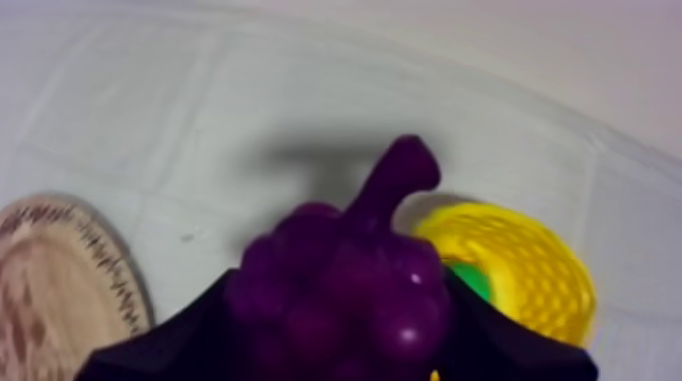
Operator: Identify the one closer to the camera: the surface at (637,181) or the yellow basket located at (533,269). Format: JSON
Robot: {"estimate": "yellow basket located at (533,269)"}
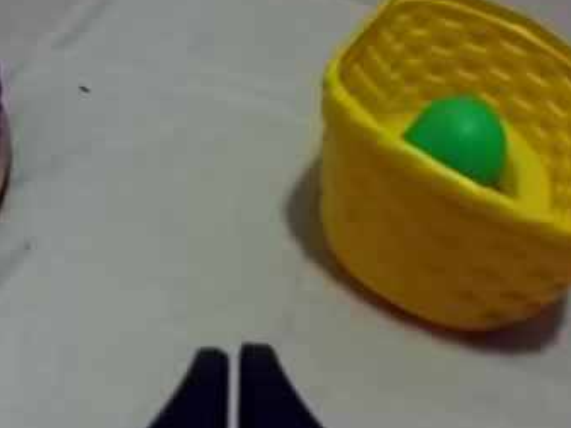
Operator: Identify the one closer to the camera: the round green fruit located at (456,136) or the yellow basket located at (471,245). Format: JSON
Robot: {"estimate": "yellow basket"}
